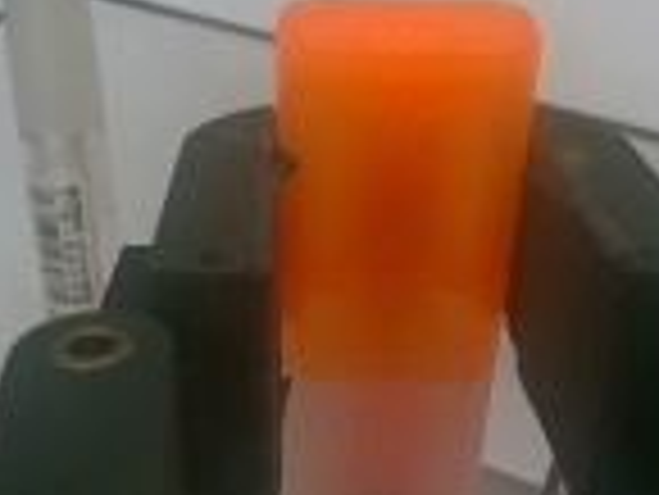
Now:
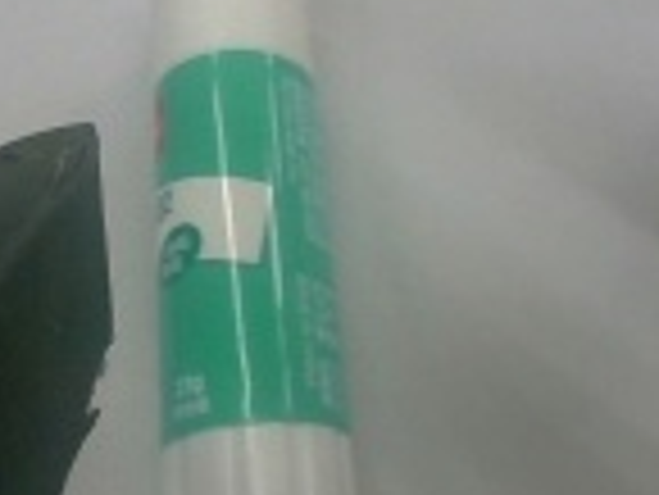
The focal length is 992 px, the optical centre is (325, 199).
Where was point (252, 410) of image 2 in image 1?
out of view
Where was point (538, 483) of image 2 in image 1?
out of view
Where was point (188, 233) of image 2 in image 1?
out of view
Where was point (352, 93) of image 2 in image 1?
out of view
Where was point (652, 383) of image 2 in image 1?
out of view
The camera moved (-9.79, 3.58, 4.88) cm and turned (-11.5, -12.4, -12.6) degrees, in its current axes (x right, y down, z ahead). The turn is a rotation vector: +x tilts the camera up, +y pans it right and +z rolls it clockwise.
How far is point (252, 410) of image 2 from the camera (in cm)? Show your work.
In image 1: out of view, so can't triangulate
Depth by eye ≈ 12.1 cm
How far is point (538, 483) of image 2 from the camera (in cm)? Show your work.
In image 1: out of view, so can't triangulate
Depth by eye ≈ 13.5 cm
